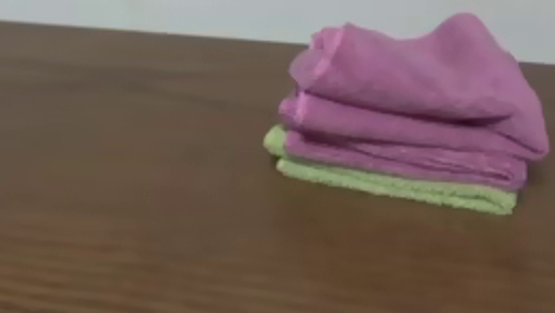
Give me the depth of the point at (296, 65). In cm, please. 41.4
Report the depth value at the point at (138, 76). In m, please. 0.577
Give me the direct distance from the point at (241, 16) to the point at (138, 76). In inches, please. 5.7
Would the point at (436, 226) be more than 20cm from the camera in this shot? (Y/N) Y
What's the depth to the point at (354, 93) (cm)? 39.5
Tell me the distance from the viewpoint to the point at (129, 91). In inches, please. 21.8
